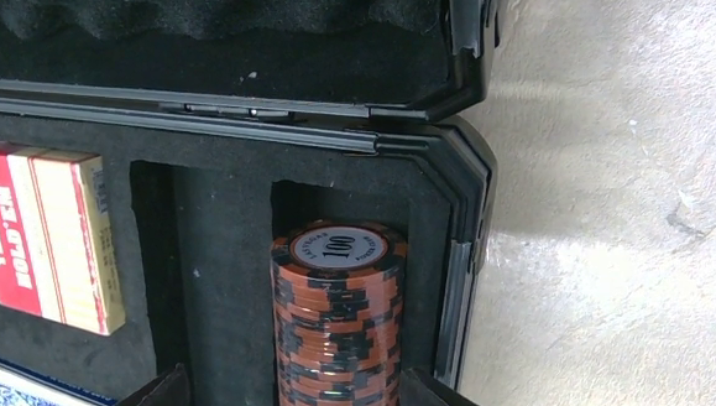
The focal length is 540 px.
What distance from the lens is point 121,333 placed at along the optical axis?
0.193m

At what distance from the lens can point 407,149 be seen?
138 millimetres

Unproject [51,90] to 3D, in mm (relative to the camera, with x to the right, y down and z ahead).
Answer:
(-97, -35, 162)

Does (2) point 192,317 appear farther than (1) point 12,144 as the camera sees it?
Yes

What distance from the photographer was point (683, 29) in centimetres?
15.8

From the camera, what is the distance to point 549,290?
0.635ft

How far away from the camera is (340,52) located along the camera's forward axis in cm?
13.5

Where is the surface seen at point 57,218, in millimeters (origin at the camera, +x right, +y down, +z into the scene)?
(-103, 5, 174)

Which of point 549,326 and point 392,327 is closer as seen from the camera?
point 392,327

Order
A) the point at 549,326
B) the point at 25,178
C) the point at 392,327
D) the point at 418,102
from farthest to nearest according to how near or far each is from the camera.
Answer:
the point at 549,326
the point at 25,178
the point at 392,327
the point at 418,102

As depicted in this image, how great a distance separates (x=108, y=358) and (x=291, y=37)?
0.476 feet

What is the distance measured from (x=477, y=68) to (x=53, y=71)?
0.128 m

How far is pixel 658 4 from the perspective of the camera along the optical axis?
158 millimetres

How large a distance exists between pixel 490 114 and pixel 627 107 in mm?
39

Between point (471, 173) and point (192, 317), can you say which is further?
point (192, 317)

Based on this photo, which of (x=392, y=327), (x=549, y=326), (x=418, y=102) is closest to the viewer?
(x=418, y=102)

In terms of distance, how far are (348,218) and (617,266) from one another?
0.091 meters

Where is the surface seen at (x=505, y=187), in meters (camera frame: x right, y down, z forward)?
(0.049, -0.005, 0.187)

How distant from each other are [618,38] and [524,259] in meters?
0.074

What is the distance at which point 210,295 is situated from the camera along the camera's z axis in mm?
201

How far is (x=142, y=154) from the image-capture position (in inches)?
6.47

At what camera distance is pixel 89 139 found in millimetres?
170

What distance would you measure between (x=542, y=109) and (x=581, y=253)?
0.164ft
